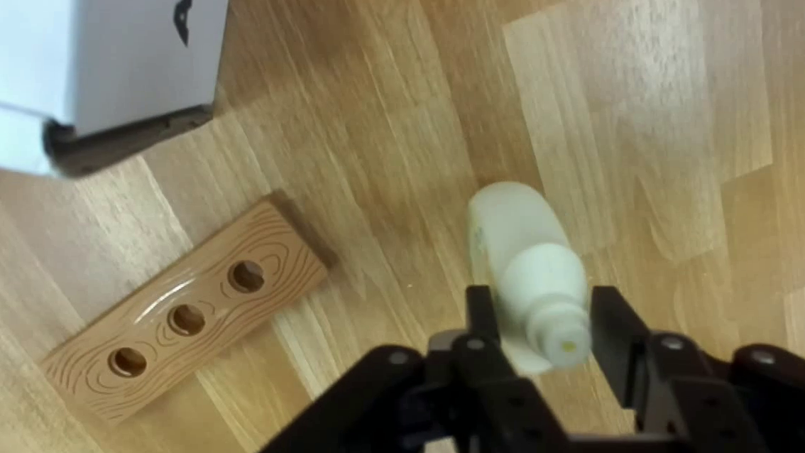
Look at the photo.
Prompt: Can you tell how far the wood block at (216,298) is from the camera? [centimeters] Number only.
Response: 20.4

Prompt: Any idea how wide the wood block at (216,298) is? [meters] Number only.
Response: 0.039

